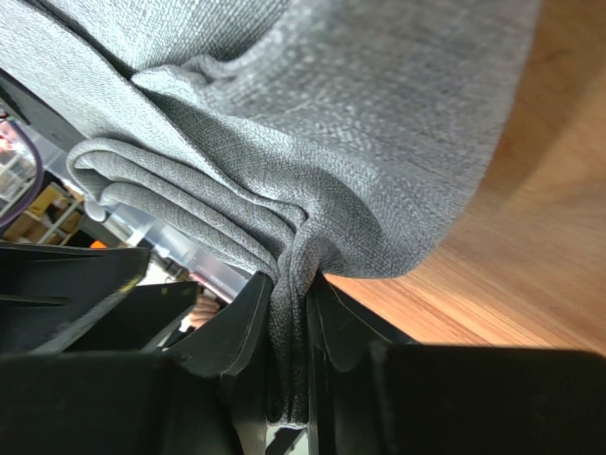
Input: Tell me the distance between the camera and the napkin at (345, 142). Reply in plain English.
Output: Its depth is about 9.0 cm.
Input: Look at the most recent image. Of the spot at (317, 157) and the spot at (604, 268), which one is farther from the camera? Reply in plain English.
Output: The spot at (317, 157) is further.
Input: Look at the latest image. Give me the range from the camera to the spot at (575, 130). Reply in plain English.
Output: Close to 6.3 cm.
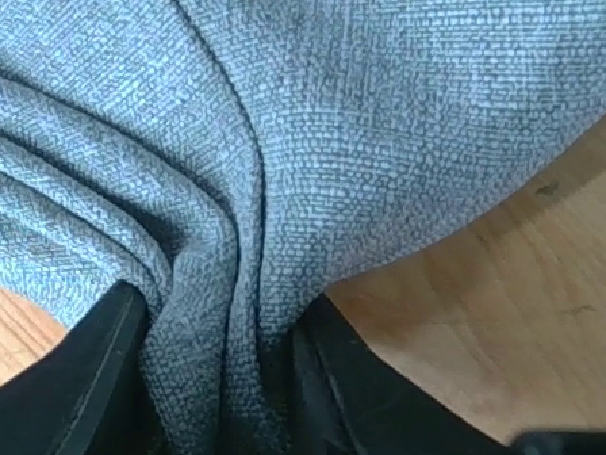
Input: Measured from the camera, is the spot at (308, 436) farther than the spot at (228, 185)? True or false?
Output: False
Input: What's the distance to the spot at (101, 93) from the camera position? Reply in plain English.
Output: I'd estimate 14.5 cm.
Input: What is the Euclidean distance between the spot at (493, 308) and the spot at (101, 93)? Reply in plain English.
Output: approx 7.3 cm
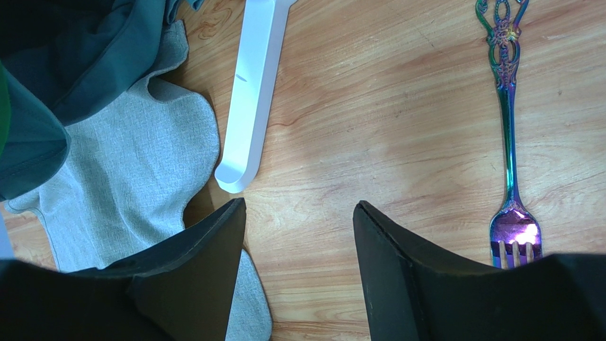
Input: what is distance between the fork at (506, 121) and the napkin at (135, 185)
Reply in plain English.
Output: About 39.4 cm apart.
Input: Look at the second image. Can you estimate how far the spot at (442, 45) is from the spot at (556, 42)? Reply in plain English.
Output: Estimated: 1.5 cm.
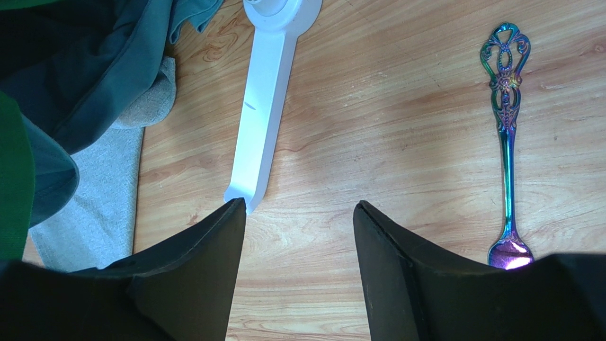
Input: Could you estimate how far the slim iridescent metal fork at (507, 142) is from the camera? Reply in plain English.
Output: I'd estimate 19.6 cm.
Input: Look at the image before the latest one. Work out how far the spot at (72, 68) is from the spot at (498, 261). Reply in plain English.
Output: Looks like 39.6 cm.
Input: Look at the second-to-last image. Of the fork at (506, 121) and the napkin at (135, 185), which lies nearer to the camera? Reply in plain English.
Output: The fork is in front.
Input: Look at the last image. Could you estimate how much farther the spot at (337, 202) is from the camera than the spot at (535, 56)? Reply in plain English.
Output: 7.9 cm farther.
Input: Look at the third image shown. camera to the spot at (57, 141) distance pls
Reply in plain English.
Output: 24.3 cm.
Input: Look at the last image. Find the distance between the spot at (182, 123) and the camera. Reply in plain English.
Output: Its depth is about 32.7 cm.
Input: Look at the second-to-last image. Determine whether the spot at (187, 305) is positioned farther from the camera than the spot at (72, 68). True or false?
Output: False
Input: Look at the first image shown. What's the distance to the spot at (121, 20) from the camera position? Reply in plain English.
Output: Somewhere near 11.5 cm.
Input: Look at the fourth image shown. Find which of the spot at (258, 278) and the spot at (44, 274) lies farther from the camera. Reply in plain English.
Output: My answer is the spot at (258, 278).
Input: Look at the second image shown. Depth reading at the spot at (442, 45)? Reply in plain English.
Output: 12.5 cm, roughly.
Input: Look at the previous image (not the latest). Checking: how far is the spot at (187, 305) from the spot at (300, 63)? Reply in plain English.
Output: Close to 21.1 cm.
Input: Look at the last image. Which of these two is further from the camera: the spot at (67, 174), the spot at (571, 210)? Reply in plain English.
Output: Probably the spot at (67, 174).
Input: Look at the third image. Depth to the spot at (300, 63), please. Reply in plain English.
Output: It's 24.7 cm away.
